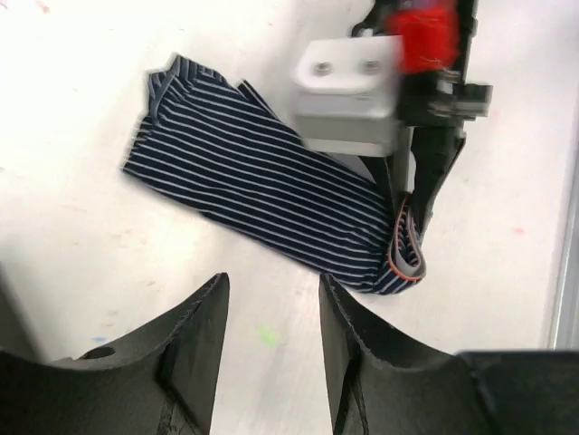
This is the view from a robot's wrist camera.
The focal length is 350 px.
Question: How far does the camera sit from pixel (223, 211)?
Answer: 26.3 cm

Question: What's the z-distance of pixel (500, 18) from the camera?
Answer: 37.6 cm

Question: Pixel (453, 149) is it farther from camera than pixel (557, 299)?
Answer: No

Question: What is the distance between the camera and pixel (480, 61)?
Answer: 35.8 cm

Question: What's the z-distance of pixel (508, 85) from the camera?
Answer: 36.3 cm

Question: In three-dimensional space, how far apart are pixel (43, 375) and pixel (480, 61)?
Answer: 42.7 cm

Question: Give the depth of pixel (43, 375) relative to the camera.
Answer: 3.9 cm

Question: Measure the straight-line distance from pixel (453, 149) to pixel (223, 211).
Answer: 16.1 cm

